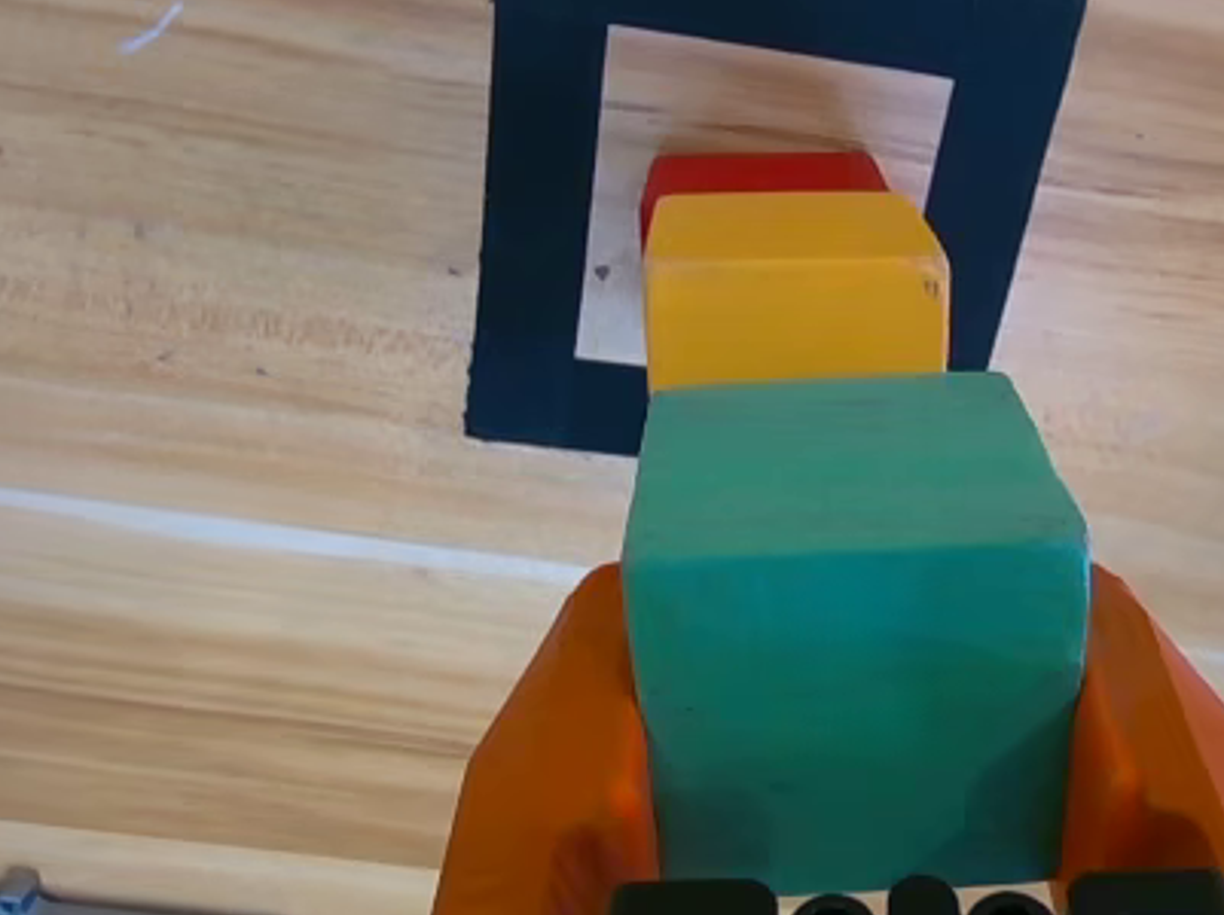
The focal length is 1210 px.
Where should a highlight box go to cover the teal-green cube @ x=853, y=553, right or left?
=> Right.
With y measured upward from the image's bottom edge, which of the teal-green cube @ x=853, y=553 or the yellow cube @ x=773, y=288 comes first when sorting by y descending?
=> The yellow cube.
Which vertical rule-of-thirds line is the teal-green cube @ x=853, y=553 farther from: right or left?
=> Left.
